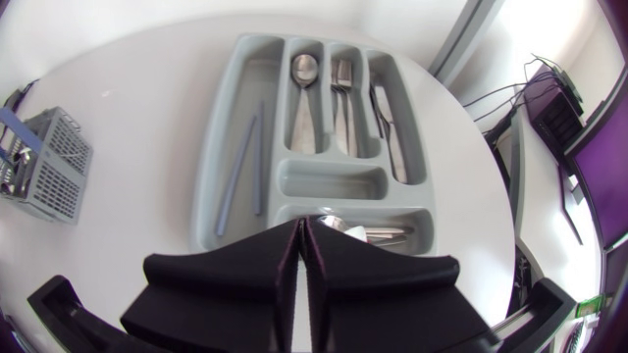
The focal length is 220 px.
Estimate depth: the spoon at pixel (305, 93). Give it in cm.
Roughly 34.0 cm
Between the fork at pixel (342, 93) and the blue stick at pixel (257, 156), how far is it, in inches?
Roughly 6.9 in
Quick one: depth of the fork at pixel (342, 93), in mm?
Roughly 351 mm
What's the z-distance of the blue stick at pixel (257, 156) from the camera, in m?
Roughly 0.286 m
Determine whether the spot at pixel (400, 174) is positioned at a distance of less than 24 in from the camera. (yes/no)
Yes
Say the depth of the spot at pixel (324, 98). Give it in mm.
Roughly 318 mm
